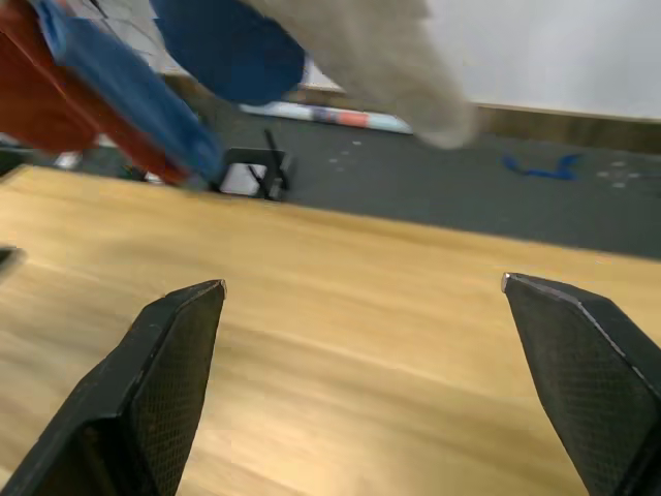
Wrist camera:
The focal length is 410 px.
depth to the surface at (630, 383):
6.0 centimeters
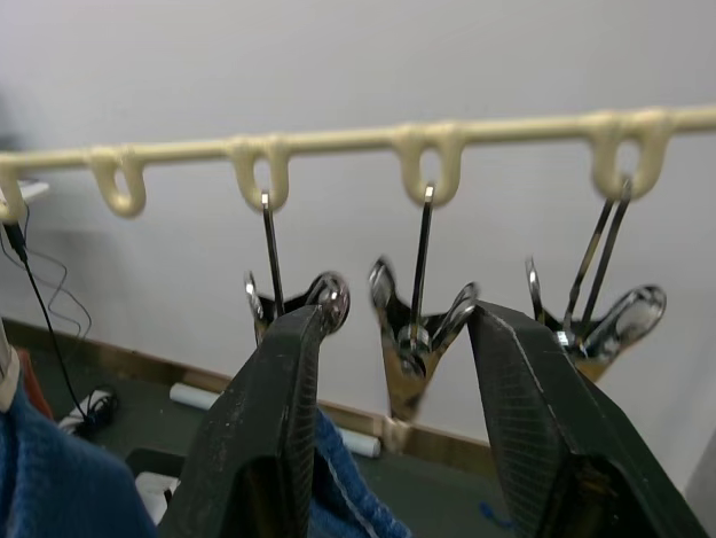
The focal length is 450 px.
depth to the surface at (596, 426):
6.3 centimeters
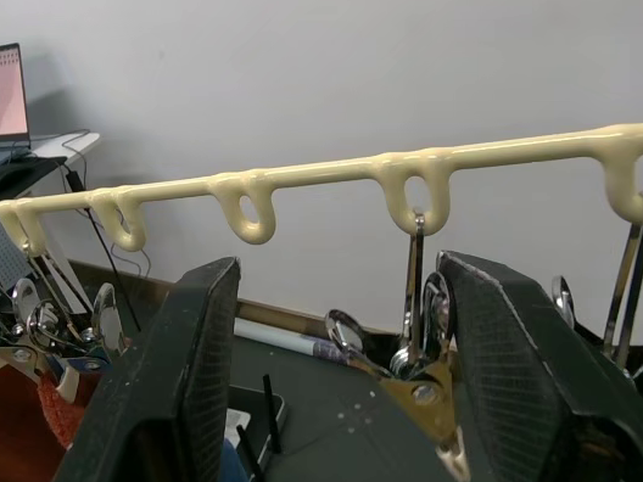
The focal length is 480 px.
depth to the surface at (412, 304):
11.5 centimeters
